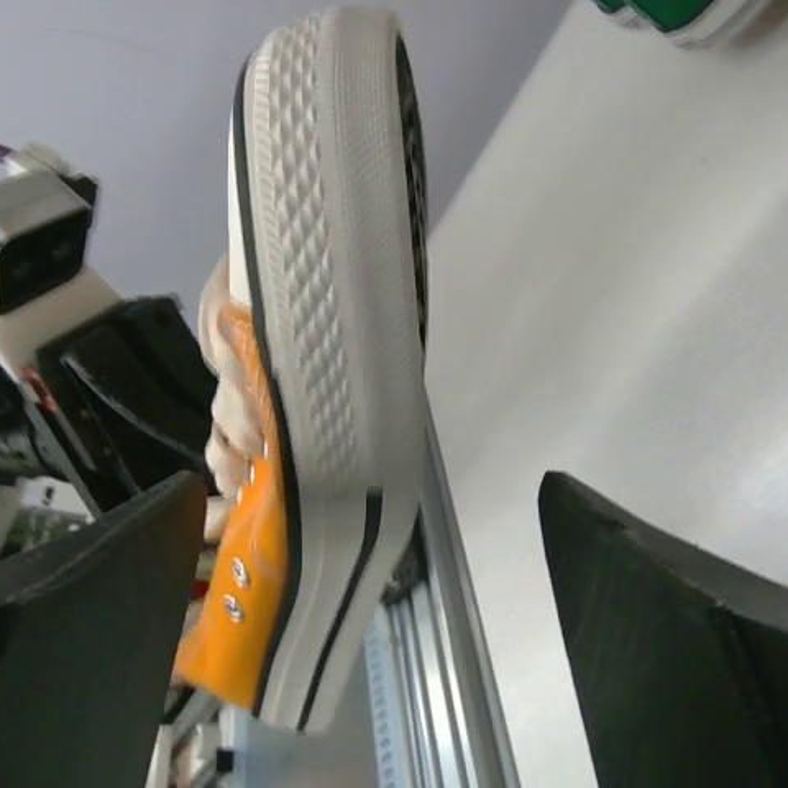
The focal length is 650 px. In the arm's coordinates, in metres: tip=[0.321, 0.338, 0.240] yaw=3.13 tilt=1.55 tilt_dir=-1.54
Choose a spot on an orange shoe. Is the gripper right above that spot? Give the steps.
Orange shoe: at (312, 312)
Spot straight below the gripper: (371, 486)
Error right in the image ≈ 0.035 m, after correcting for the viewing angle (in raw pixels, the point is left of the landing spot)
Error up in the image ≈ 0.010 m
Image right, in the arm's axes = (cos(yaw), sin(yaw)) = (cos(3.13), sin(3.13)) = (-1.000, 0.012)
Image up, in the arm's axes = (-sin(yaw), cos(yaw)) = (-0.012, -1.000)
Move = error right * image right + error up * image up = 0.035 * (-1.000, 0.012) + 0.010 * (-0.012, -1.000) = (-0.035, -0.010) m
Goal = tip + move = (0.321, 0.338) + (-0.035, -0.010) = (0.286, 0.328) m
Distance to move = sqrt((-0.035)^2 + (-0.010)^2) = 0.036 m
Lined up (within 0.02 m)? 0.036 >= 0.02, so no
